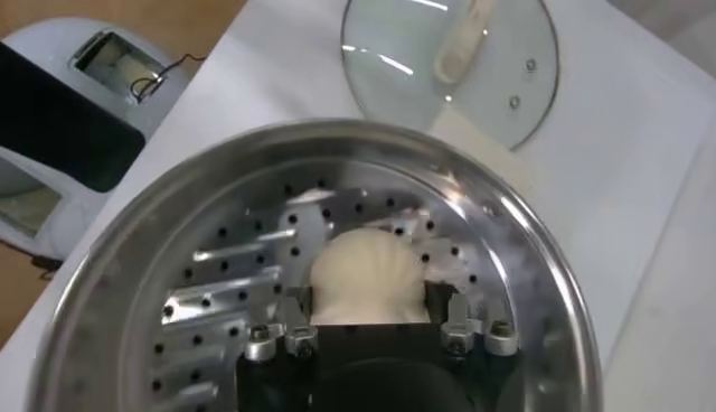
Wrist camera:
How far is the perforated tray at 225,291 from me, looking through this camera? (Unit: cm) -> 27.3 centimeters
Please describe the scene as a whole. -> A dark gripper with metal fittings is positioned over a round, shiny metal steamer with a perforated base, with a pale, pleated bun at its jaws. A transparent round lid with a light-coloured handle rests on the white surface beyond the steamer. At the left, part of a white and black device is visible above a brown floor.
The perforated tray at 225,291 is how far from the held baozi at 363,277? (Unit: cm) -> 11.4 centimeters
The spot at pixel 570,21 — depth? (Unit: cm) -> 50.1 centimeters
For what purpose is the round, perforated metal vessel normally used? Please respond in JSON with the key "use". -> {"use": "steaming food"}
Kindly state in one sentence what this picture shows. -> The picture shows a robotic gripper with a pale bun at its jaws over a perforated metal steamer, with a transparent lid lying nearby on a white surface.
